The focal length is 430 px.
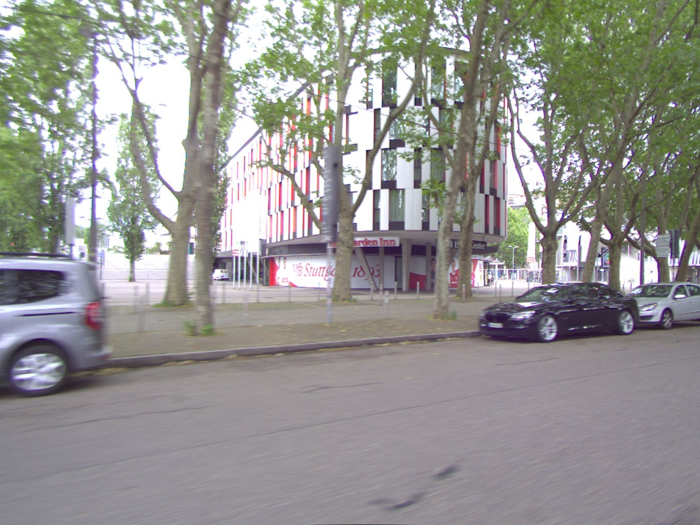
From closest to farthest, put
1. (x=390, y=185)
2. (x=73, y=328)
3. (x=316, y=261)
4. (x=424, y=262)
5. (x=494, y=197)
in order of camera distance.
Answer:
(x=73, y=328), (x=390, y=185), (x=494, y=197), (x=424, y=262), (x=316, y=261)

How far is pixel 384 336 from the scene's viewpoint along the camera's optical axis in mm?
10566

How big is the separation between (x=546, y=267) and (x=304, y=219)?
68.7 feet

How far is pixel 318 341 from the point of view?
978 cm

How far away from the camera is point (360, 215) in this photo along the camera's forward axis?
33316mm

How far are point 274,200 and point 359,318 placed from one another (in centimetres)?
3596

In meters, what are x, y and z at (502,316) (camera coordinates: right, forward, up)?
(3.79, 10.57, -1.29)

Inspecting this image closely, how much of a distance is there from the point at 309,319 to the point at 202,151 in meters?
5.33

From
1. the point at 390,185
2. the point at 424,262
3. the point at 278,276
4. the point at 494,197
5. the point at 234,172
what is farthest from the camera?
the point at 234,172

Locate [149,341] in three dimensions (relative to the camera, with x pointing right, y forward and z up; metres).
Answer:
(-4.10, 8.95, -1.55)

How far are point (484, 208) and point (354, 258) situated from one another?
44.1 feet

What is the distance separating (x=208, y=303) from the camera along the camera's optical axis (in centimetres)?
1039

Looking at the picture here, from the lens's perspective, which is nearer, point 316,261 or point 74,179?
point 74,179

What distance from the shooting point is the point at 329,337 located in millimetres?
9955

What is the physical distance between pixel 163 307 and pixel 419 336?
9281 mm

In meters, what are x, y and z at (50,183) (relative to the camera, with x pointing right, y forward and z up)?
(-23.30, 34.45, 5.88)

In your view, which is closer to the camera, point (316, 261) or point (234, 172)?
point (316, 261)

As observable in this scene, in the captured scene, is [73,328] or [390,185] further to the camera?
[390,185]

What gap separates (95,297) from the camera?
621 cm

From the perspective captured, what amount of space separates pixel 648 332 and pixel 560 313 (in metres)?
2.88

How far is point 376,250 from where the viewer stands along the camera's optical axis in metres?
42.3

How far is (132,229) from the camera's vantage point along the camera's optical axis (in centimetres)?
6047

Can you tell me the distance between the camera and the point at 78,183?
3435cm
